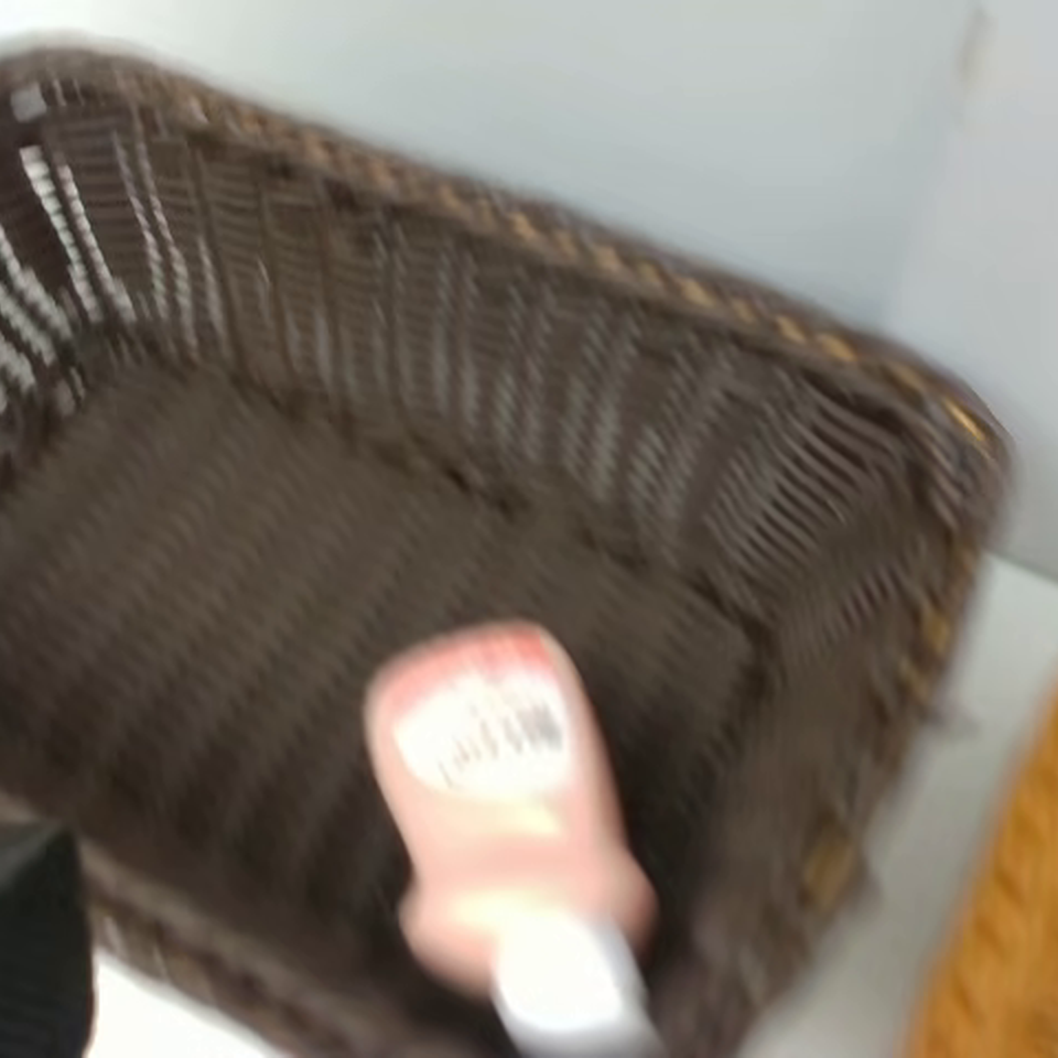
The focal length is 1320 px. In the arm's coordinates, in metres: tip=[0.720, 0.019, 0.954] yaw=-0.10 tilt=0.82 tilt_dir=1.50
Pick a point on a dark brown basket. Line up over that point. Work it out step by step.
Dark brown basket: at (278, 355)
Going straight down, the gripper lands at: (593, 1053)
Error right in the image ≈ -0.093 m
Error up in the image ≈ 0.203 m
Image right, in the arm's axes = (cos(yaw), sin(yaw)) = (cos(-0.10), sin(-0.10)) = (0.995, -0.100)
Image up, in the arm's axes = (-sin(yaw), cos(yaw)) = (0.100, 0.995)
Move = error right * image right + error up * image up = -0.093 * (0.995, -0.100) + 0.203 * (0.100, 0.995) = (-0.072, 0.211) m
Target = tip + move = (0.720, 0.019) + (-0.072, 0.211) = (0.648, 0.230) m
Length of the move = sqrt((-0.072)^2 + 0.211^2) = 0.223 m
Lined up to begin with (within 0.02 m)? 0.223 >= 0.02, so no
